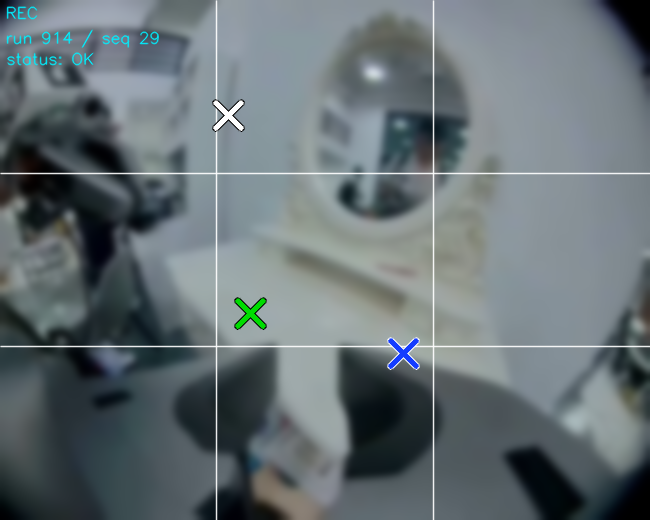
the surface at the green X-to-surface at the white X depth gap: 49 centimetres.
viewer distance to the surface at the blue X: 29 centimetres.
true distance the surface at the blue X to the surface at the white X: 144 centimetres.
